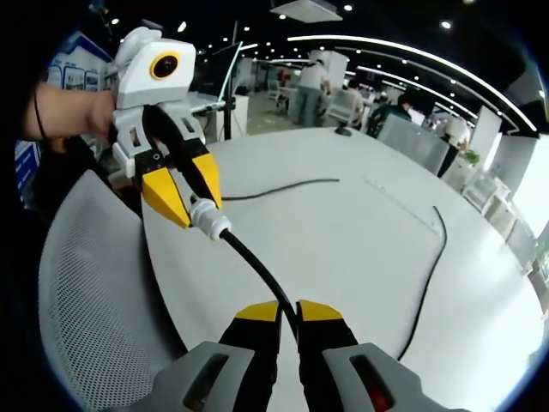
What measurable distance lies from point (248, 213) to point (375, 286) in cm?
26.4

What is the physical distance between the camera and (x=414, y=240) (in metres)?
0.339

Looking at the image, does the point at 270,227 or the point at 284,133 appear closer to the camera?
the point at 270,227

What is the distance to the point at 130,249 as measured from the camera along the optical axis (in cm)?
23.1

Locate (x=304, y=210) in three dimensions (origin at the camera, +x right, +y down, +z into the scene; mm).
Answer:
(46, -5, 371)

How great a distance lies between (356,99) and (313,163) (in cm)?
267.8

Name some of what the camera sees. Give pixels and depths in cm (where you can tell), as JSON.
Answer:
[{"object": "cable", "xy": [258, 267]}, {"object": "gland", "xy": [208, 219], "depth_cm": 12.0}]

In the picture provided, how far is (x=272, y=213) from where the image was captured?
35.3 centimetres

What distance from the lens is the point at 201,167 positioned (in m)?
0.134

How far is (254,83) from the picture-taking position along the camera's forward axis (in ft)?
14.735

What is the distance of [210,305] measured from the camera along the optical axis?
0.206 metres

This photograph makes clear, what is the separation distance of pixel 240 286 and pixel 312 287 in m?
0.103

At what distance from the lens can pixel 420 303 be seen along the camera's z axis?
0.222 meters

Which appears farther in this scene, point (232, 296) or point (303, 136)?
point (303, 136)

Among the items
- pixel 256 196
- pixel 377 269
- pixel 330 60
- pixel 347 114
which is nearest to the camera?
pixel 377 269

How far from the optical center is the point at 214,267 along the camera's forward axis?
0.250m

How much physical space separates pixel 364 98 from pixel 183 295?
3.762 m

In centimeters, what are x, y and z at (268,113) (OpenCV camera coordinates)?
(-33.4, -241.7, 393.1)
